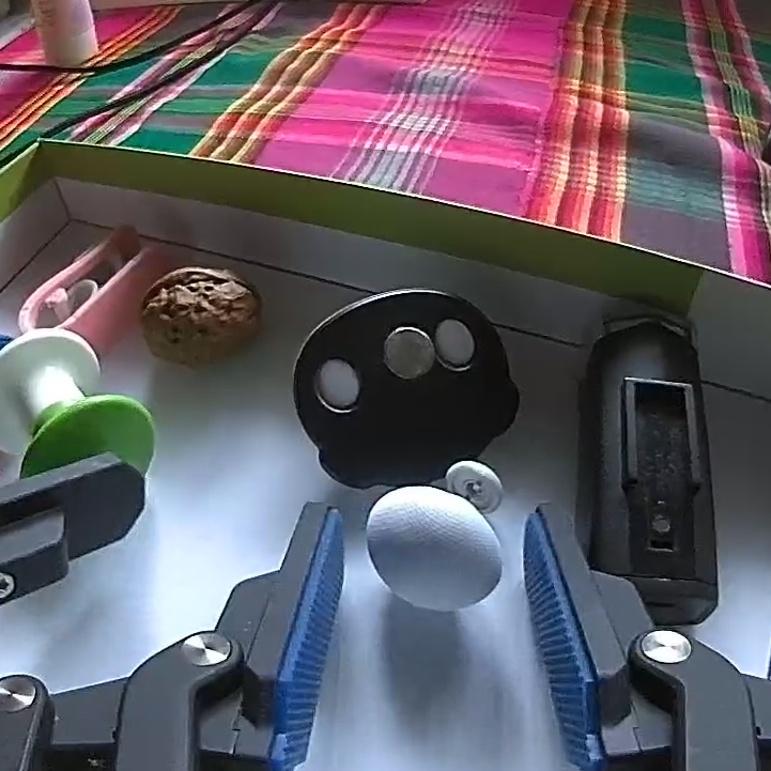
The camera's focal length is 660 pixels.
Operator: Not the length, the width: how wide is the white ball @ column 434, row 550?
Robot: roughly 2.6 centimeters
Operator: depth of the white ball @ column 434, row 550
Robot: The depth is 10.9 centimeters.
